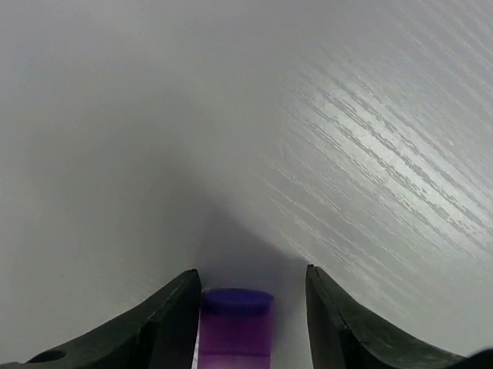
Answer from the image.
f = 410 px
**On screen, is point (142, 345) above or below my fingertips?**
In the frame, point (142, 345) is below the fingertips.

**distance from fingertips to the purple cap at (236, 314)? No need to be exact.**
Estimated at 17 millimetres.

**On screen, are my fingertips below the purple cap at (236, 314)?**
No.

